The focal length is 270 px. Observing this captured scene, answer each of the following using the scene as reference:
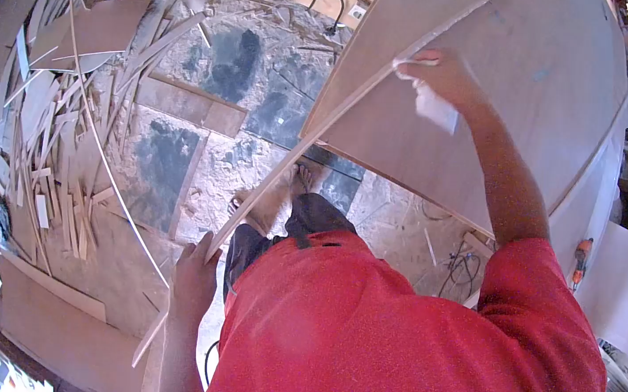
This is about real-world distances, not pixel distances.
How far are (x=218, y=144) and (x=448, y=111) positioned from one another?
110.4 centimetres

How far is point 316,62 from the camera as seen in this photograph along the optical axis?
1.28 m

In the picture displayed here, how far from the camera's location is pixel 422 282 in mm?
1667

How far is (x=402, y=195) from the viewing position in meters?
1.50

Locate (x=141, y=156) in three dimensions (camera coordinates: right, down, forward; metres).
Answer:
(-0.874, -0.218, 1.169)

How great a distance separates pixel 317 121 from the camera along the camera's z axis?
44.0 centimetres

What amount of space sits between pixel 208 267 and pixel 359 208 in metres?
1.11

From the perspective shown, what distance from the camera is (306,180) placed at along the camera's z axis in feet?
4.45

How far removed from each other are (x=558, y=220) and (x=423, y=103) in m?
0.76

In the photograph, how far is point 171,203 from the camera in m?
1.24

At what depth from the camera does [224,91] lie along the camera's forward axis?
47.90 inches

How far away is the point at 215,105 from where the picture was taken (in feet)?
3.96

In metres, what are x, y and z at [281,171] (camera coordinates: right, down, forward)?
(-0.051, -0.039, 0.419)

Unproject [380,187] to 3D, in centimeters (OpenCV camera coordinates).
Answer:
(36.1, -4.6, 144.9)

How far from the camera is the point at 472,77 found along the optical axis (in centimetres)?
31.5
